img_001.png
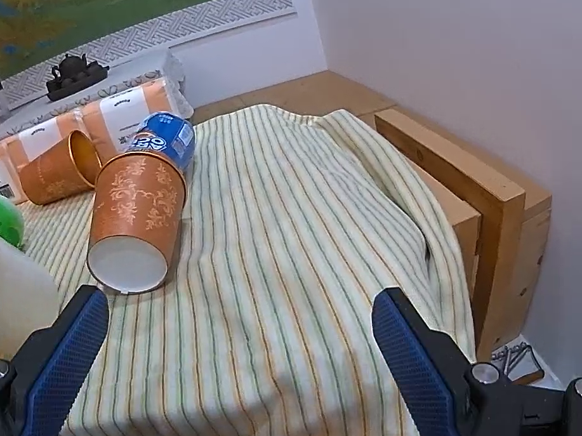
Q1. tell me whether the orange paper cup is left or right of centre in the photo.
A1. left

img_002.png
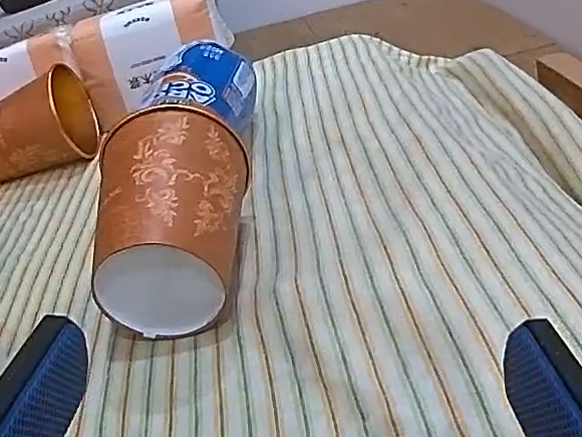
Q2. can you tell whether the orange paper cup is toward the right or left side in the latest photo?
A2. left

